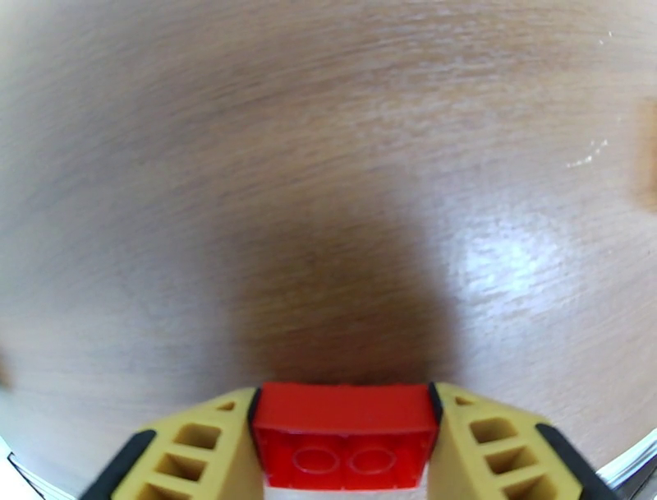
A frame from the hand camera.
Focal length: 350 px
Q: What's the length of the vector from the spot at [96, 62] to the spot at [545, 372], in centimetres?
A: 17.5 centimeters.
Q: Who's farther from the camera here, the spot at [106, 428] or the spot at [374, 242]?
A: The spot at [106, 428].
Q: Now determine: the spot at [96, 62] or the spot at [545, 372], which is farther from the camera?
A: The spot at [545, 372].
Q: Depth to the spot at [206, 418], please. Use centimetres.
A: 6.7 centimeters.
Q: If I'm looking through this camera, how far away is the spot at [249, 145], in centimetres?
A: 7.7 centimeters.
